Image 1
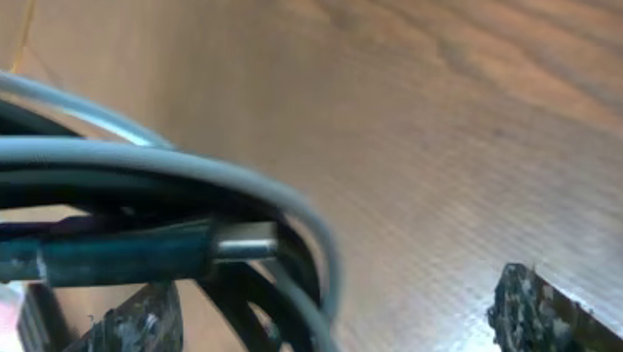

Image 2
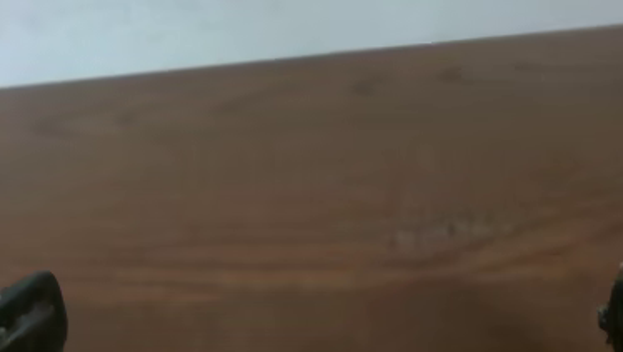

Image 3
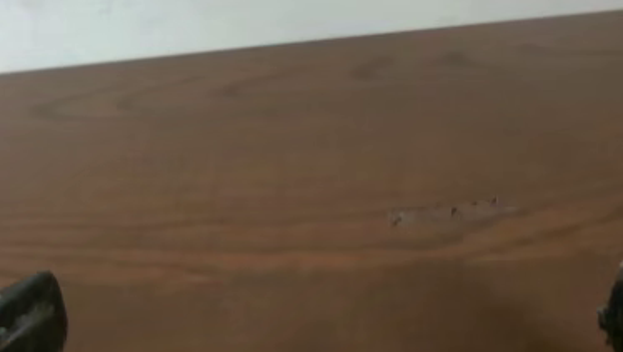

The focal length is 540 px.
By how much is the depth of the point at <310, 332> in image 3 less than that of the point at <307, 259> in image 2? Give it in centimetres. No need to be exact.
6 centimetres
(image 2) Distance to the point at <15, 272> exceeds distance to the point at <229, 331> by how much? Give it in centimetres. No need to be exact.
7 centimetres
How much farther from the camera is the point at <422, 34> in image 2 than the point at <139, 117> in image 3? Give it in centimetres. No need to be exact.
8 centimetres
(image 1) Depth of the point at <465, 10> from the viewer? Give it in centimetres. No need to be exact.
24 centimetres
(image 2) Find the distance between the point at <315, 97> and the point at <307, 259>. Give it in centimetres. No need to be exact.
22 centimetres
